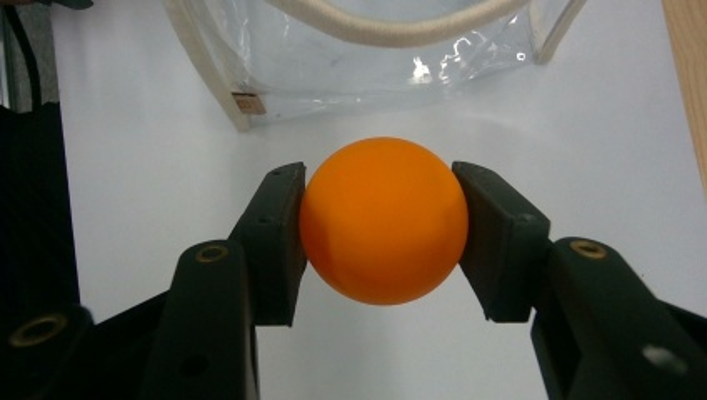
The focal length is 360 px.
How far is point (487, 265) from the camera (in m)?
0.083
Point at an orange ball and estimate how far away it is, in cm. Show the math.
Location: (384, 219)
Edge pixels: (300, 221), (467, 221)
Span in pixels = 467 - 300 = 167 px
Real span: about 4.1 cm
Depth = focal length * real span / span in pixels = 360 * 4.1 / 167 = 8.8 cm
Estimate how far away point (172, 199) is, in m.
0.303
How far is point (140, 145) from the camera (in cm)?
30.8
